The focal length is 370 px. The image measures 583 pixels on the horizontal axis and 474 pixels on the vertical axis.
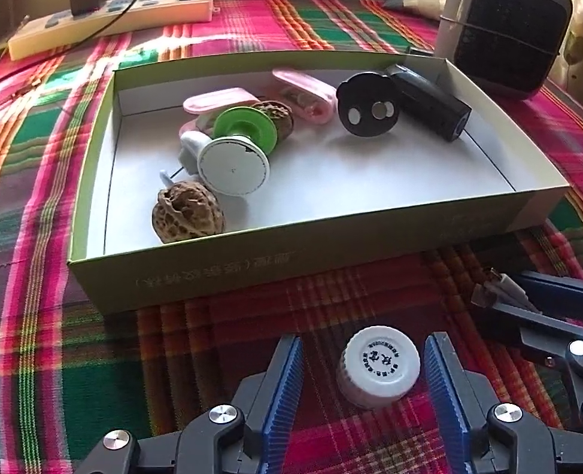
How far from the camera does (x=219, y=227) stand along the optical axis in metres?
0.146

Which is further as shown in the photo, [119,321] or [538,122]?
[538,122]

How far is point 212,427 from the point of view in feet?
0.246

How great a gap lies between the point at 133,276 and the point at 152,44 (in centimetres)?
27.4

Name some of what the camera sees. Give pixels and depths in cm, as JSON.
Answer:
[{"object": "small white bottle", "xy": [381, 366], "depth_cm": 11.5}, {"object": "shallow green box", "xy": [303, 255], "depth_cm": 14.0}, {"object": "small heater", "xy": [507, 22], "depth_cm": 23.7}, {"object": "power strip", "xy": [106, 14], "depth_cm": 31.2}]

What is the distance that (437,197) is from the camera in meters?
0.193

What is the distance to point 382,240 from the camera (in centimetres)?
14.7

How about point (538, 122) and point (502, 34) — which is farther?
point (538, 122)

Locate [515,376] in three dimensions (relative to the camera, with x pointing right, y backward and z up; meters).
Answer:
(0.094, -0.129, -0.061)

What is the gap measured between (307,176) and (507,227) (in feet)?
0.369

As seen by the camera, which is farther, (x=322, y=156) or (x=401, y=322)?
(x=322, y=156)

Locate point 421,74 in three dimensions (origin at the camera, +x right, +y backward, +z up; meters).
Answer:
(0.095, -0.251, 0.126)

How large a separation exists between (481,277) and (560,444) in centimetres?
11.4

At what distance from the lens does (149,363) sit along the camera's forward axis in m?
0.128

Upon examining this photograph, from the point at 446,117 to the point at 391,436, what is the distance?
19.3 centimetres

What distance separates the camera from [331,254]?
0.144 m

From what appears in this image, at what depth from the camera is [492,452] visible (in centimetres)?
6.1

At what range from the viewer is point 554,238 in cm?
18.4
